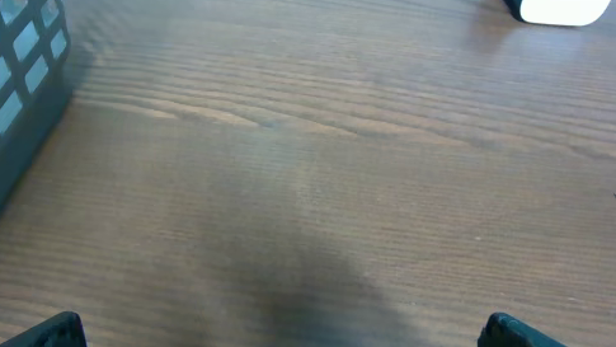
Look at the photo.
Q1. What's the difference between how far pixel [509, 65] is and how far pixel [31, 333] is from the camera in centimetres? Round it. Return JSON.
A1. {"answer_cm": 33}

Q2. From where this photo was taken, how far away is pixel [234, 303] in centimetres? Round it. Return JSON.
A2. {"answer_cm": 21}

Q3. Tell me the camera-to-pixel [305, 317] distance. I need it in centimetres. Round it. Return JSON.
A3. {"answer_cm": 21}

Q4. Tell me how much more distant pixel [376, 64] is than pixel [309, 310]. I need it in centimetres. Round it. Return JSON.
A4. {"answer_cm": 16}

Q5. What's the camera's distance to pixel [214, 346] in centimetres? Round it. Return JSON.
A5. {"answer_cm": 20}

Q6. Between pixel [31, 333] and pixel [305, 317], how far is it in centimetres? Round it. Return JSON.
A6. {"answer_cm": 15}

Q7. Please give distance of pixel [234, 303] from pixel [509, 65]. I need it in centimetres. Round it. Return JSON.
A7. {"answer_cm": 34}

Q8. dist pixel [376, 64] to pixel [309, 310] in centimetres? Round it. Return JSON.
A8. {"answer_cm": 24}

